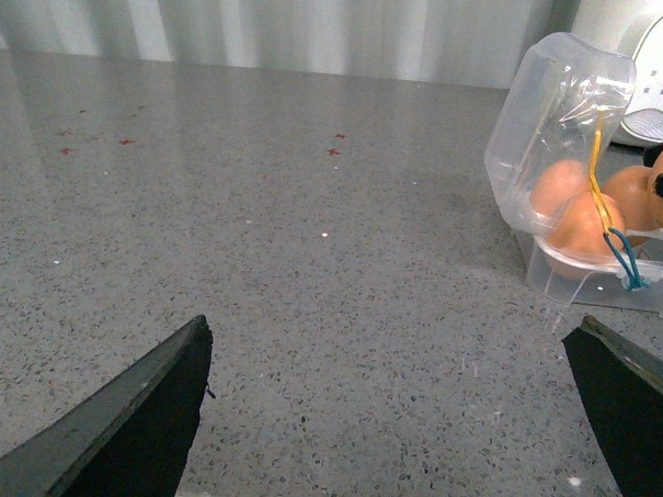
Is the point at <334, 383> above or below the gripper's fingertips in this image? below
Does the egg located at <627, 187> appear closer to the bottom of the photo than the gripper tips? no
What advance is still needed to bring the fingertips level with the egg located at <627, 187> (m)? 0.185 m
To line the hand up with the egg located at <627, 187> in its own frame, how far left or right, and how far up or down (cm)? 17.2 cm to the right and 4.2 cm down
